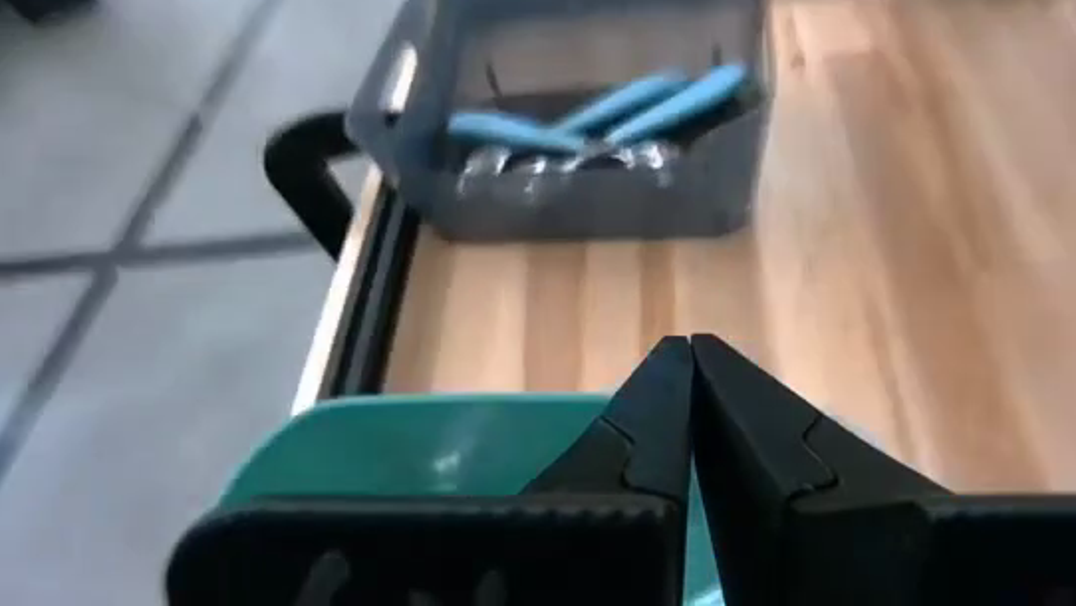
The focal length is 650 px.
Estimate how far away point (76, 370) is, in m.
1.36
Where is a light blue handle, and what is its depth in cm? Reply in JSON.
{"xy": [713, 90], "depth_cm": 33.8}
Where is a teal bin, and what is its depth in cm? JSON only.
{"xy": [407, 446], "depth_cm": 23.6}
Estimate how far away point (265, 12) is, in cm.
216.7
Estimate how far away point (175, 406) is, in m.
1.27
